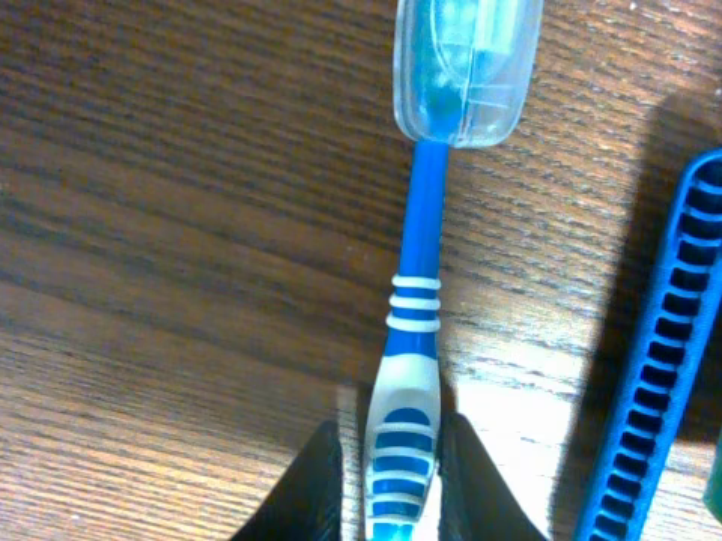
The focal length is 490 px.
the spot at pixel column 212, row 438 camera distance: 3.9 inches
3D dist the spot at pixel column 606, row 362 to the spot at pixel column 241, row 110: 3.3 inches
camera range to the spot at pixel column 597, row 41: 3.3 inches
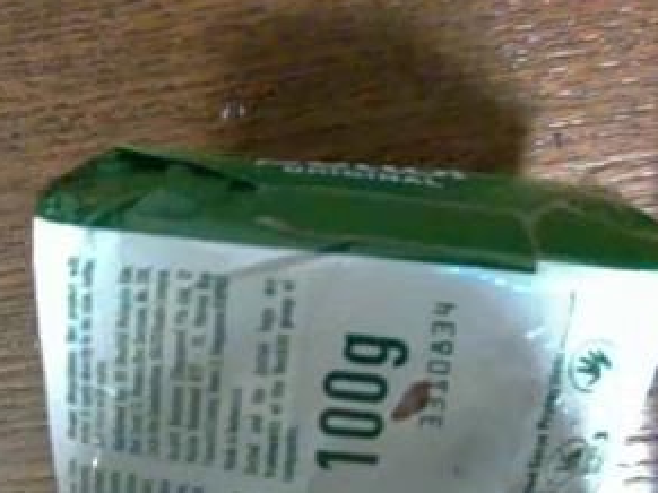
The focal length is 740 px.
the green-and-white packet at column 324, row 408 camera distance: 2.3 inches
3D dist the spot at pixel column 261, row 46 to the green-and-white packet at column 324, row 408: 1.8 inches
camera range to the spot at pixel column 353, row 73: 3.4 inches
